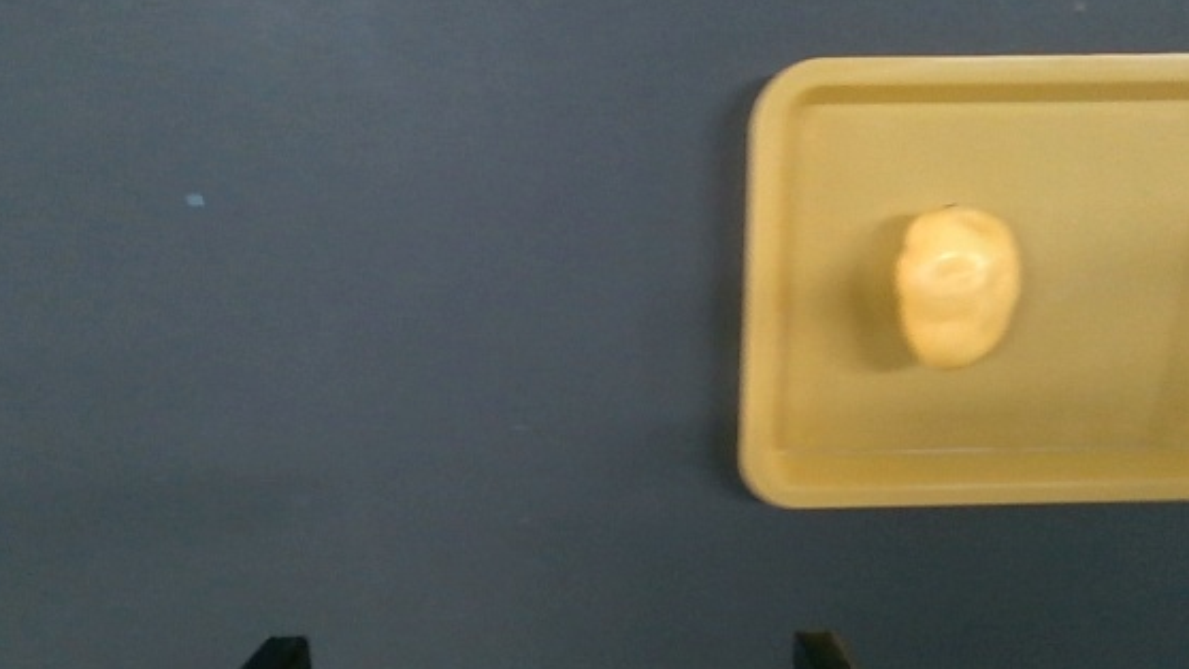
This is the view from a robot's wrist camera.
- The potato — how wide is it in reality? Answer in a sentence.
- The span of the potato from edge to edge is 0.069 m.
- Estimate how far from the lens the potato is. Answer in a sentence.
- The distance from the camera to the potato is 0.454 m.
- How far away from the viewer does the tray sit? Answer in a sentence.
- The depth at the tray is 0.496 m.
